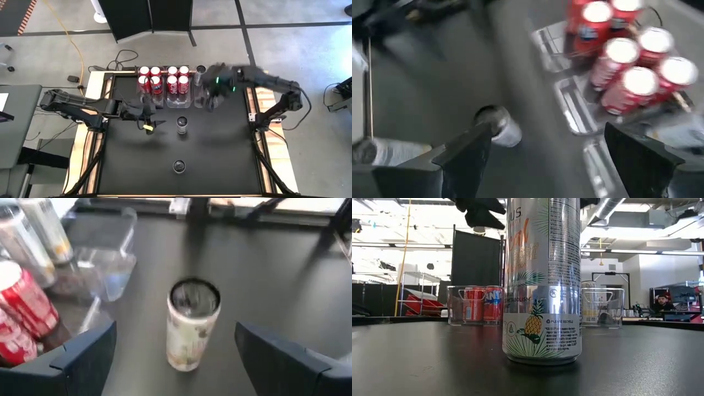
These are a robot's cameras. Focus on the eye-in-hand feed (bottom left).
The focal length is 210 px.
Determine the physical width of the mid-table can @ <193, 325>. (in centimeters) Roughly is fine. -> 5 centimeters.
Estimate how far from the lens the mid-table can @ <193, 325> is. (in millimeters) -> 211 millimeters.
